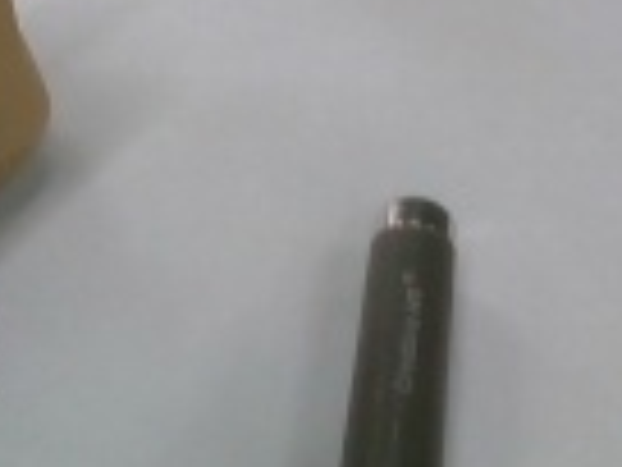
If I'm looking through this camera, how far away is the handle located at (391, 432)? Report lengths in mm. 184 millimeters
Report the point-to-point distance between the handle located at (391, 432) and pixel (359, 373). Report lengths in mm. 15 millimeters
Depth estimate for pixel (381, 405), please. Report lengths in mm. 188 millimeters
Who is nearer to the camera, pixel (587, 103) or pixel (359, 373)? pixel (359, 373)
